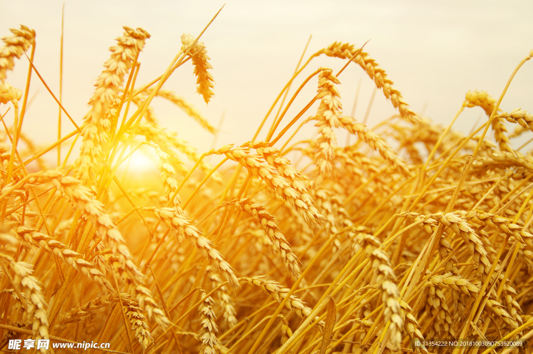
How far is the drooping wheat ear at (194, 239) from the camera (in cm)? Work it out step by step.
Endpoints: (148, 207), (239, 287)
True span ≈ 8.9 cm
Span in pixels = sqrt((239 - 148)^2 + (287 - 207)^2) = 121 px
Focal length ≈ 600 px
Depth = focal length * true span / span in pixels = 600 * 8.9 / 121 = 44.1 cm
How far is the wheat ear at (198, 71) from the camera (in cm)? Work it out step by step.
Endpoints: (184, 33), (209, 100)
True span ≈ 6.0 cm
Span in pixels = sqrt((209 - 184)^2 + (100 - 33)^2) = 72 px
Depth = focal length * true span / span in pixels = 600 * 6.0 / 72 = 50.0 cm
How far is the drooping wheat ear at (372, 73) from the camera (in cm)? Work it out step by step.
Endpoints: (318, 50), (419, 121)
True span ≈ 11.0 cm
Span in pixels = sqrt((419 - 318)^2 + (121 - 50)^2) = 123 px
Depth = focal length * true span / span in pixels = 600 * 11.0 / 123 = 53.7 cm
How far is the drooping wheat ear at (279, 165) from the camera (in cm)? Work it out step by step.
Endpoints: (246, 142), (307, 191)
True span ≈ 6.2 cm
Span in pixels = sqrt((307 - 246)^2 + (191 - 142)^2) = 78 px
Depth = focal length * true span / span in pixels = 600 * 6.2 / 78 = 47.7 cm
